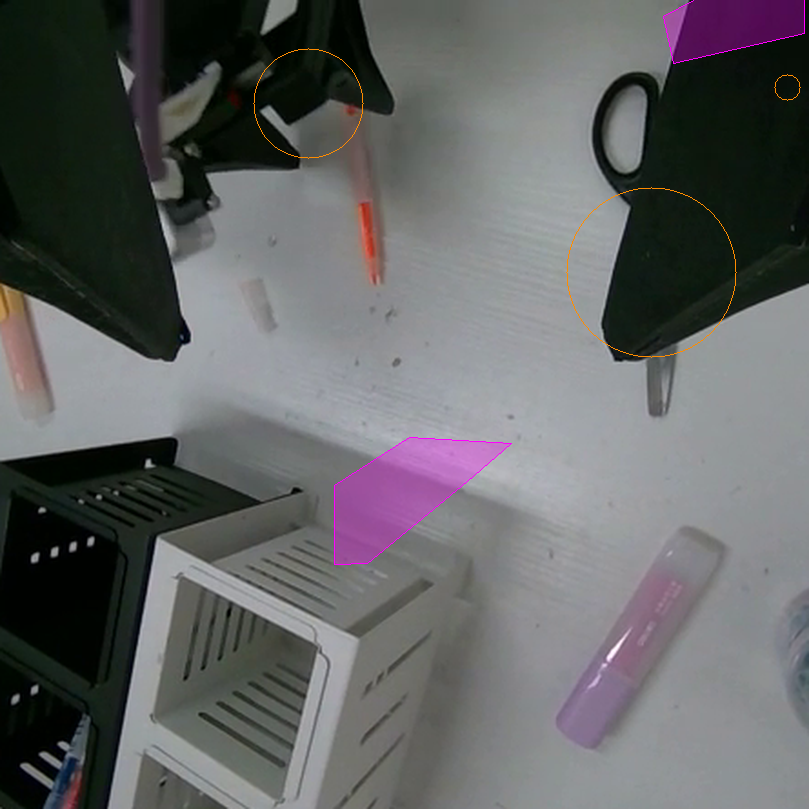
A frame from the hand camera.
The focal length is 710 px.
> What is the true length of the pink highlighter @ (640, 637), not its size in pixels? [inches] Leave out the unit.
4.8
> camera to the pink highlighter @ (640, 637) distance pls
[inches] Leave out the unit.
13.3
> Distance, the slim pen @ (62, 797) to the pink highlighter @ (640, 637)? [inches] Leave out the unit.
12.1
